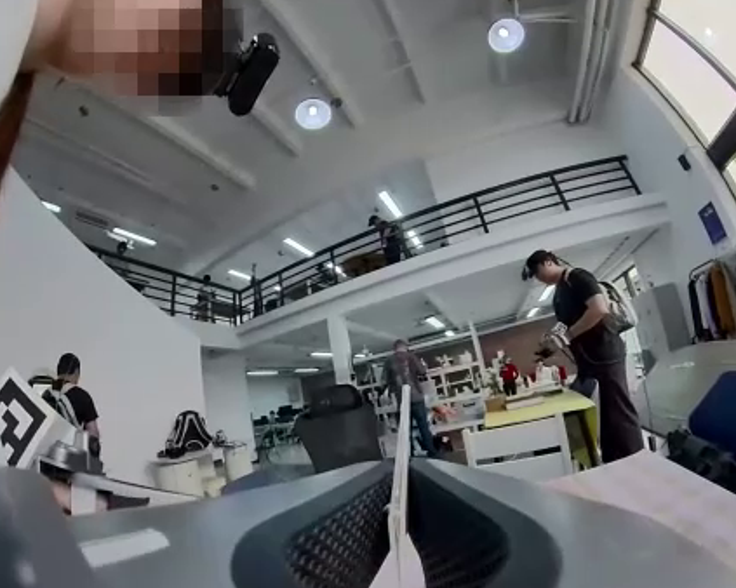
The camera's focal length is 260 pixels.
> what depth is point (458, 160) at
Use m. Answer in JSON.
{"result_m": 4.413}
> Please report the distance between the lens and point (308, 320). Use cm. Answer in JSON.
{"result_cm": 447.6}
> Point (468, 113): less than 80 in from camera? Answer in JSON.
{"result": false}
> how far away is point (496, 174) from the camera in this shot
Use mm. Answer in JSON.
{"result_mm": 3937}
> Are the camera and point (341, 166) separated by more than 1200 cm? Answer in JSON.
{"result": false}
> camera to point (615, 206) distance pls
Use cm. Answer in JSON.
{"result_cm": 266.5}
